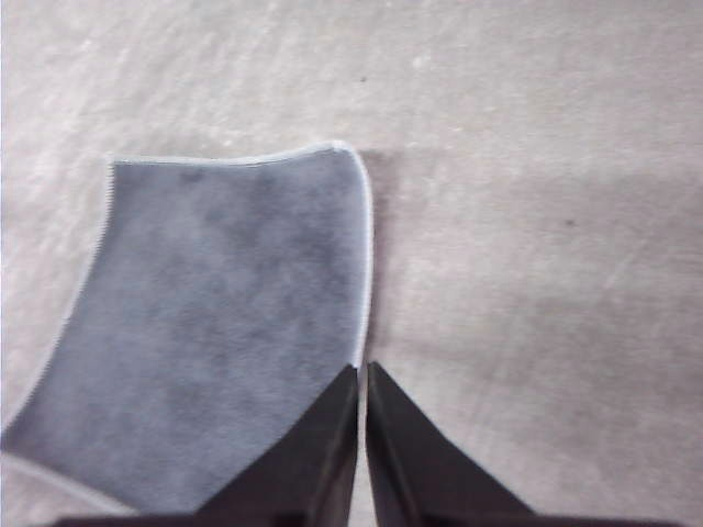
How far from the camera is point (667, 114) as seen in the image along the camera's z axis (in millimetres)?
233

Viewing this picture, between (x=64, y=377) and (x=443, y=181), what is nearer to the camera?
(x=443, y=181)

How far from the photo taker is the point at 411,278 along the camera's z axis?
257 millimetres

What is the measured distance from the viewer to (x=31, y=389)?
13.76 inches

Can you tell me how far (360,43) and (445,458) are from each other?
0.322 meters

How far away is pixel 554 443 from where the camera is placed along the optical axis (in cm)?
20.1

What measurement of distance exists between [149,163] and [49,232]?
110 mm

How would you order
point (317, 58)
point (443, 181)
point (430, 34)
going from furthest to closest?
point (317, 58) → point (430, 34) → point (443, 181)

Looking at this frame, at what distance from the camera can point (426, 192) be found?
27.4 centimetres

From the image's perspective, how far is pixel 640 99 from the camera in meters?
0.242

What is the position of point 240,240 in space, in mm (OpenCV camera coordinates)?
(-78, -14, 320)

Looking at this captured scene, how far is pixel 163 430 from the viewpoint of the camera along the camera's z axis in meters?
0.286

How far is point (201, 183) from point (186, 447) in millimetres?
180

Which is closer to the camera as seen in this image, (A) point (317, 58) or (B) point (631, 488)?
(B) point (631, 488)

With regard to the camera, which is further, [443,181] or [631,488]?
[443,181]

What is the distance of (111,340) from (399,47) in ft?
0.893

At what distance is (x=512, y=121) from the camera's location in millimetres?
268

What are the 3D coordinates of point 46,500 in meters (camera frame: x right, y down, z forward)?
(-0.192, 0.146, 0.304)

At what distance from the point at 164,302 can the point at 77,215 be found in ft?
0.491

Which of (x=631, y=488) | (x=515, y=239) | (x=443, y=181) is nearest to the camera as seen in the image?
(x=631, y=488)

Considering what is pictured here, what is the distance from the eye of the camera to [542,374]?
21.3 centimetres

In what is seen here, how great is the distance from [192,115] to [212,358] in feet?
0.685

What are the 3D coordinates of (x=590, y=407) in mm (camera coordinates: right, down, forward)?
(92, 59, 200)
